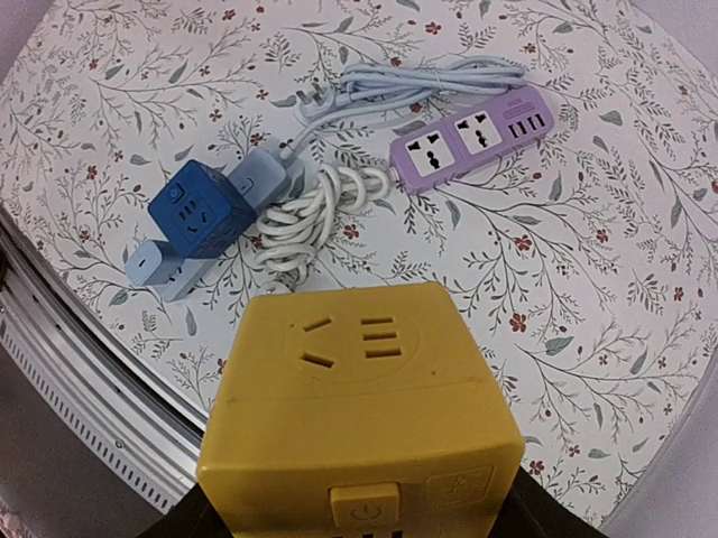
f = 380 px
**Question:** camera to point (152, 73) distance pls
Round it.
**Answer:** 37 cm

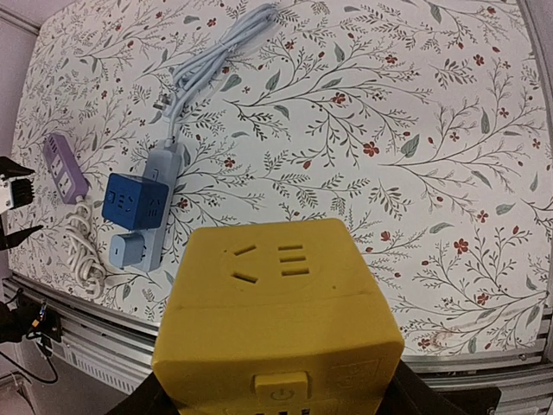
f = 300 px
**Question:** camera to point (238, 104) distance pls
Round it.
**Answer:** 38 cm

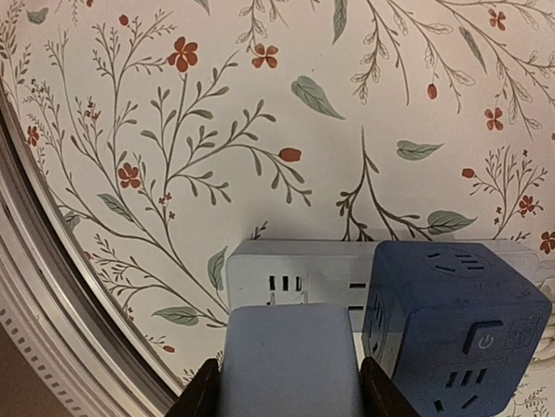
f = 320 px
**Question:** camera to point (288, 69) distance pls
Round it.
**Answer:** 15 cm

